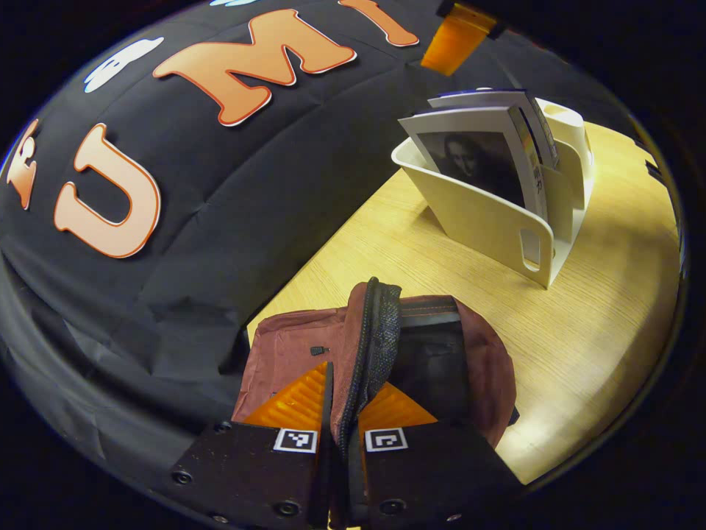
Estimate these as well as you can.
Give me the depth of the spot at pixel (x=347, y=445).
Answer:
That's 2.5in.
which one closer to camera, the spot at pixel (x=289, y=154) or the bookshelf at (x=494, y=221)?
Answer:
The closer one is the bookshelf at (x=494, y=221).
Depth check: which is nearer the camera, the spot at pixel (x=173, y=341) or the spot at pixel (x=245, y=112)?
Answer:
The spot at pixel (x=245, y=112) is closer.
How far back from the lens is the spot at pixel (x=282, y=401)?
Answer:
It's 3.5in away.
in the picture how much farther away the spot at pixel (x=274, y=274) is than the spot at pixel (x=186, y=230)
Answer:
The spot at pixel (x=274, y=274) sits 6.8in further back.
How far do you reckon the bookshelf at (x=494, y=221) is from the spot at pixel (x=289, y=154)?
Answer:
15.8in
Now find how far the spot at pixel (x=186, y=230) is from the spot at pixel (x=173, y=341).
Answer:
Looks like 14.5in.
